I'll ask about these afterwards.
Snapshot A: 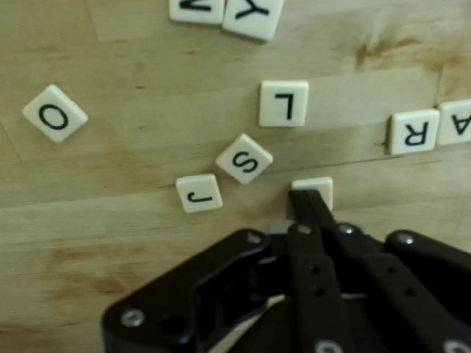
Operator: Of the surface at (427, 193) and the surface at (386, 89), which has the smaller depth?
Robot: The nearer one is the surface at (386, 89).
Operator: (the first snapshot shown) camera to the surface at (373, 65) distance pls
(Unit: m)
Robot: Looks like 0.14 m.
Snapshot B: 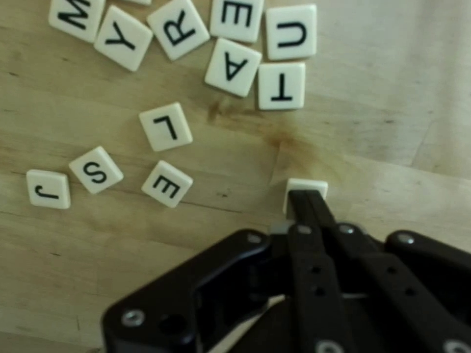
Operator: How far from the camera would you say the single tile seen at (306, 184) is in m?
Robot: The single tile seen at (306, 184) sits about 0.17 m away.
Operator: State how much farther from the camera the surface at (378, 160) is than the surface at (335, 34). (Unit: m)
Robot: About 0.02 m.
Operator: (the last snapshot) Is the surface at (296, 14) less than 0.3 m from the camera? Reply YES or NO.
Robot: YES
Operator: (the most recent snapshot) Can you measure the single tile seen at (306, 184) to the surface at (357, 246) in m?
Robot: 0.06 m or so.
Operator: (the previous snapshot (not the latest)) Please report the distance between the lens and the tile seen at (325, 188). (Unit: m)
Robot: Depth: 0.17 m.
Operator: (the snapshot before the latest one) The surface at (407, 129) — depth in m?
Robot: Maybe 0.15 m.
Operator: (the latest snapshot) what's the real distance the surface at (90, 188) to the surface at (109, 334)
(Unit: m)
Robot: Straight line: 0.11 m.
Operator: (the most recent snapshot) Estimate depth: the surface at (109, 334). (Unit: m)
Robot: Close to 0.08 m.
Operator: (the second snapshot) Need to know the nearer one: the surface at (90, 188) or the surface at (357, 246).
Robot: Should be the surface at (357, 246).
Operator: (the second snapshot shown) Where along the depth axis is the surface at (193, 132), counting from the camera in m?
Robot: 0.16 m, roughly.
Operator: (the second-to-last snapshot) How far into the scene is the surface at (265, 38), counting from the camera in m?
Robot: Roughly 0.13 m from the viewpoint.
